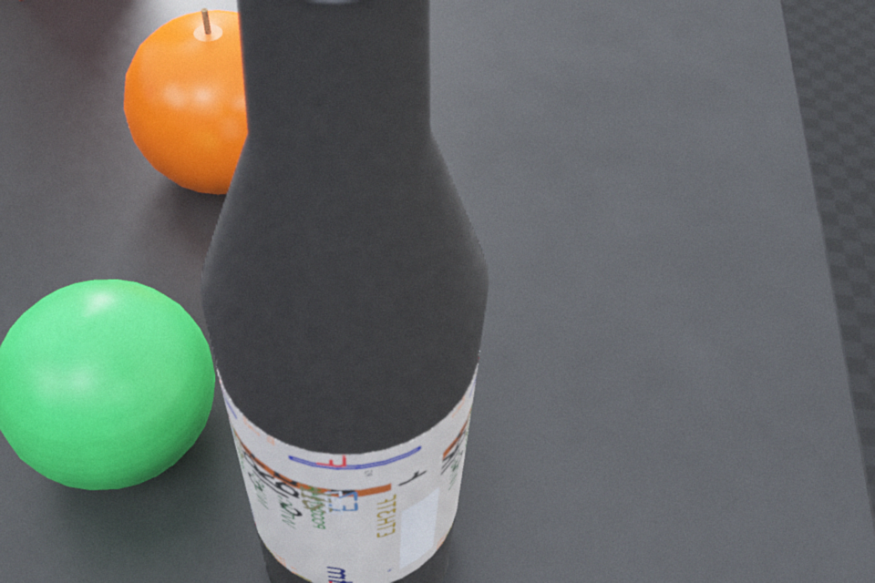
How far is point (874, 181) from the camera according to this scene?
4.358 ft

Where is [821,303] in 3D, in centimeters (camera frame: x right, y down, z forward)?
(15.5, 0.5, 37.5)

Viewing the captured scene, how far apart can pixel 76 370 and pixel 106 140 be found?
181mm

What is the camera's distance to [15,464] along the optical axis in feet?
1.031

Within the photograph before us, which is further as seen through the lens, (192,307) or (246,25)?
(192,307)

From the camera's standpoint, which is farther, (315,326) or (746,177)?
(746,177)

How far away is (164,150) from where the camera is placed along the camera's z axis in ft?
1.169

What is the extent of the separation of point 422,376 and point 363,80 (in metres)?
0.064

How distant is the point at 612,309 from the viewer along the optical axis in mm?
368

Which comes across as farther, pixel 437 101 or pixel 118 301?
pixel 437 101

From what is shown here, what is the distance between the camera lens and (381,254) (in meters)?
0.162

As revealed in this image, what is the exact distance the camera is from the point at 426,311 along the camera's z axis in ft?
0.567

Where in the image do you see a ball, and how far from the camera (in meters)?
[104, 384], 0.265 meters

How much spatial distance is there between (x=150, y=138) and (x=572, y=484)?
0.204 m

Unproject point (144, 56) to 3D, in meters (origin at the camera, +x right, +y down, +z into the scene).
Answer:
(-0.112, -0.090, 0.355)

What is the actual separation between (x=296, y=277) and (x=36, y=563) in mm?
187

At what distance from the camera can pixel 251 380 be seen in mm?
181

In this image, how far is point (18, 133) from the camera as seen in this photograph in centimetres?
41.4
